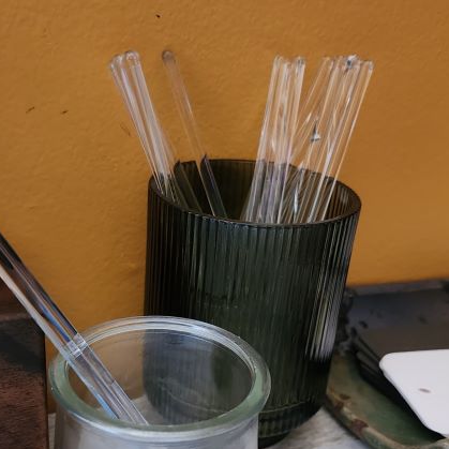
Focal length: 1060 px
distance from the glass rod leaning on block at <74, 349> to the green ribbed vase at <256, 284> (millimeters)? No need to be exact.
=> About 77 millimetres apart.
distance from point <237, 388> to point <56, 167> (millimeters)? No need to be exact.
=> About 120 millimetres apart.
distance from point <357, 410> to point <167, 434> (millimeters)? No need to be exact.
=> About 145 millimetres apart.
